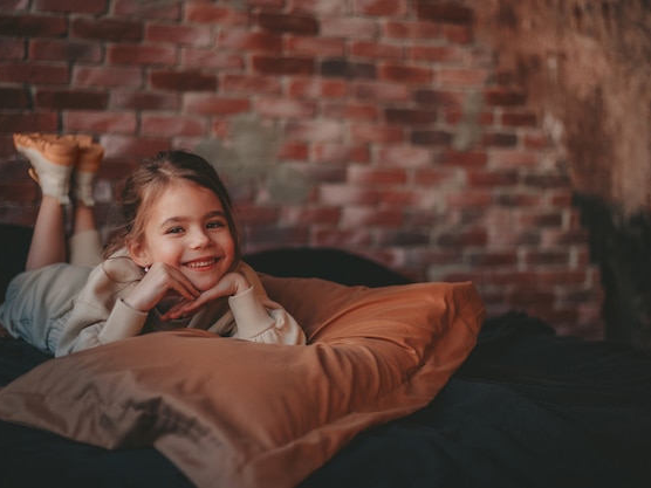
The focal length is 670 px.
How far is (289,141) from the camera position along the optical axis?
221 cm

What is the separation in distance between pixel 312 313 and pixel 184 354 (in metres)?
0.57

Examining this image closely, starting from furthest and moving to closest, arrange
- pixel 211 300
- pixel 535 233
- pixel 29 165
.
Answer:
pixel 535 233 → pixel 29 165 → pixel 211 300

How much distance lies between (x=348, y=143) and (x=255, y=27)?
1.57ft

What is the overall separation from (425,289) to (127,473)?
0.74 metres

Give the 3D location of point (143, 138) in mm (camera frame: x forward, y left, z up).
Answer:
(2121, 573, 332)

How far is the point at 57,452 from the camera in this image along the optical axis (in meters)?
0.87

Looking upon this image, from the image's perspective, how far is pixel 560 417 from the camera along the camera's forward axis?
1037 mm

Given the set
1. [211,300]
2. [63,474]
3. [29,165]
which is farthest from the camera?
[29,165]

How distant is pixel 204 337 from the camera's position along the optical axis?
111 centimetres

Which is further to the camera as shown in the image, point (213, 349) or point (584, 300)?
point (584, 300)

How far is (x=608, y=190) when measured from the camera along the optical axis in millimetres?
2181

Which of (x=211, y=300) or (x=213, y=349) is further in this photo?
(x=211, y=300)

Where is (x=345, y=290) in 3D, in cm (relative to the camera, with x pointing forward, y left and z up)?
(158, -5, -11)

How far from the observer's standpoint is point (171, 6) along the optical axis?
2.13m

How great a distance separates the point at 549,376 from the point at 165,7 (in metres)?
1.59

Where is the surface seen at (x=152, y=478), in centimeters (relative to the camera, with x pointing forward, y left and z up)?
(82, 21, -28)

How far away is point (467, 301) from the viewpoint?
141 cm

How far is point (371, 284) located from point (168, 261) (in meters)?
0.79

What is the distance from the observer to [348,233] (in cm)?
228

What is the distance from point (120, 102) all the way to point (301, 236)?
2.34ft

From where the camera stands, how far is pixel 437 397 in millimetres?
1175

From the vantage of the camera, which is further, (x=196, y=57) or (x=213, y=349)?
(x=196, y=57)
